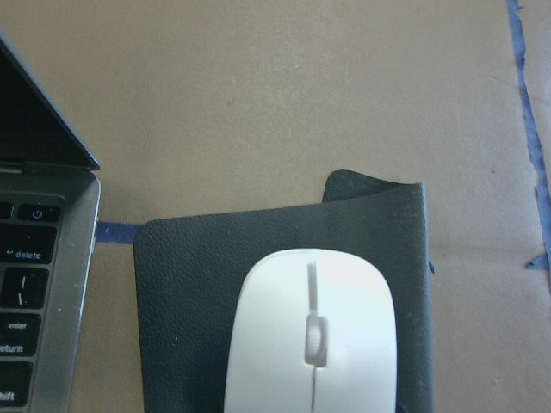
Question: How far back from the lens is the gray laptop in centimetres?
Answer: 17.8cm.

